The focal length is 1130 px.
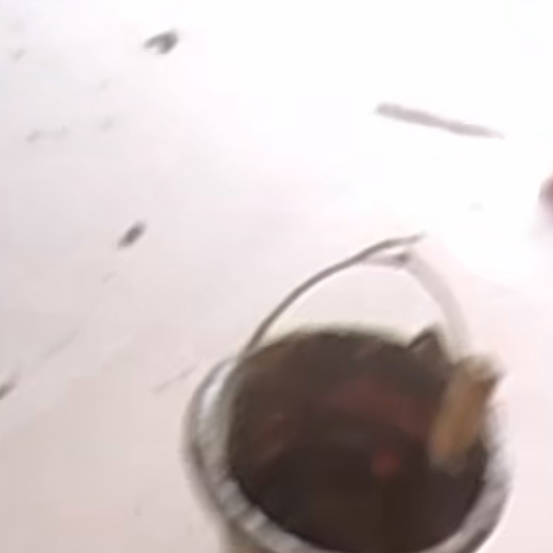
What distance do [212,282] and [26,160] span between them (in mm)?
435

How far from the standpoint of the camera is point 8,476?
1182 millimetres

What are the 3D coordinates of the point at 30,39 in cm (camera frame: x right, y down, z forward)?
(-43.0, -41.8, 202.2)

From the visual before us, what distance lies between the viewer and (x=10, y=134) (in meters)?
1.753

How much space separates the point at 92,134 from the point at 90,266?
1.307 ft

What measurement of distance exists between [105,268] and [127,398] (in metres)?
0.220

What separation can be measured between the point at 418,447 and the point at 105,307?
0.452 m

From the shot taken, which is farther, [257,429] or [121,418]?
[121,418]

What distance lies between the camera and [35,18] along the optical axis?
6.817ft

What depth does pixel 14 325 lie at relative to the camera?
1.360 metres

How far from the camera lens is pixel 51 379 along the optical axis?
1301 millimetres

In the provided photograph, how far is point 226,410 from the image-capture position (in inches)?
38.33

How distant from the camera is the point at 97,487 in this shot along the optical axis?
117.6 centimetres

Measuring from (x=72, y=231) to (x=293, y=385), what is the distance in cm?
58.3

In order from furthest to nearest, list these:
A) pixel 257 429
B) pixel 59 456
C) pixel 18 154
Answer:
1. pixel 18 154
2. pixel 59 456
3. pixel 257 429

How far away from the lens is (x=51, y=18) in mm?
2083

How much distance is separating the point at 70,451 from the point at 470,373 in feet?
1.757

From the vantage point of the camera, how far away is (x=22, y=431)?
4.053 ft

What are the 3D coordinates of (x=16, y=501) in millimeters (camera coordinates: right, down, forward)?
(-249, 217, 1155)

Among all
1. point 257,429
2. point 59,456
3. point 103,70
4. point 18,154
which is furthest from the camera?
point 103,70

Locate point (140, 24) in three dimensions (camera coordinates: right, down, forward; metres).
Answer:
(-0.249, -0.467, 2.097)

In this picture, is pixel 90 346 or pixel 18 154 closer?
pixel 90 346
